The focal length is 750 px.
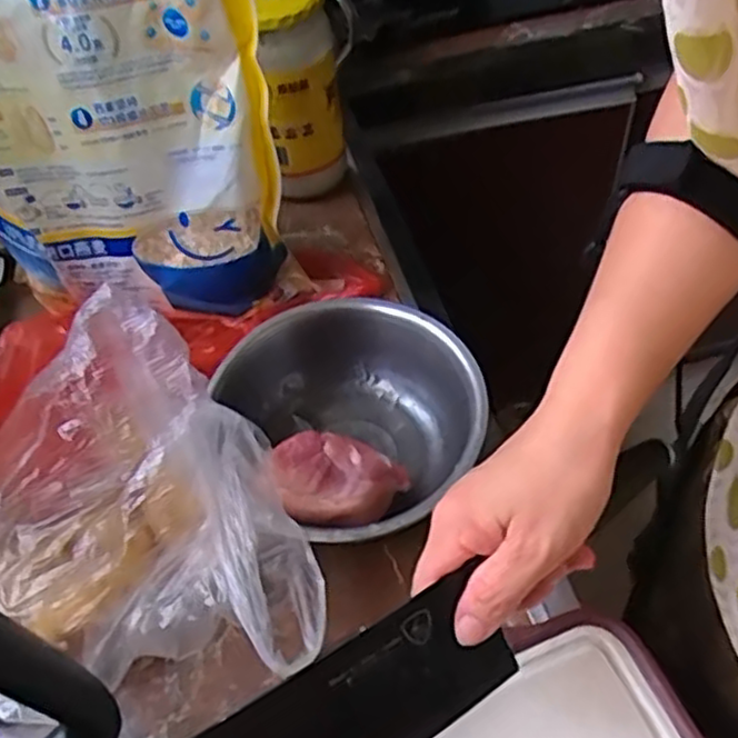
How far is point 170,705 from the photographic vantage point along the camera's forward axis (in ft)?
1.41

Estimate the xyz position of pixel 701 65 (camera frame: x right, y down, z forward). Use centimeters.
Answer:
(12.1, -11.1, 27.3)

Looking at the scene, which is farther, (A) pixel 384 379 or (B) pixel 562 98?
(B) pixel 562 98

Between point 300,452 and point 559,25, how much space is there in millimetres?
704

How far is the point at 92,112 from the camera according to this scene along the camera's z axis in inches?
18.68

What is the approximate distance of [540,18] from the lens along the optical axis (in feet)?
3.00

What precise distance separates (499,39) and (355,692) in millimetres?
804

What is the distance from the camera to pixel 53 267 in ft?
1.82

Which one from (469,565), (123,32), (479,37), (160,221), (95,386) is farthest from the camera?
(479,37)

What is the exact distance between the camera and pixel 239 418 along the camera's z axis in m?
0.45

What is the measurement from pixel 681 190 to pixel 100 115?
0.35 m

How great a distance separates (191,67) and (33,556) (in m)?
0.30

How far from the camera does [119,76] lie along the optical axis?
0.46 m

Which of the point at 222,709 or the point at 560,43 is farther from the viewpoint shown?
the point at 560,43

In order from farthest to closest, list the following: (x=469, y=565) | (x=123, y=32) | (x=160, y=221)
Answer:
(x=160, y=221) → (x=123, y=32) → (x=469, y=565)

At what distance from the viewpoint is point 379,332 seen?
1.716 ft

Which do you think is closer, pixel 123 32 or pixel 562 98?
pixel 123 32

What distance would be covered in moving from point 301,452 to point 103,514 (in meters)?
0.12

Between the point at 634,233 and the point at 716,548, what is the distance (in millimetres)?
170

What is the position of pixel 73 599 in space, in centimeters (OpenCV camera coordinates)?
(-15.0, 11.7, 38.0)

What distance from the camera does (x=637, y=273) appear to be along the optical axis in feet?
1.10

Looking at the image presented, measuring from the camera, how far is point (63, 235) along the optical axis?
53.4 cm

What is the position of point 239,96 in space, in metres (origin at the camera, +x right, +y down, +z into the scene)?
(-0.083, -0.175, 0.479)
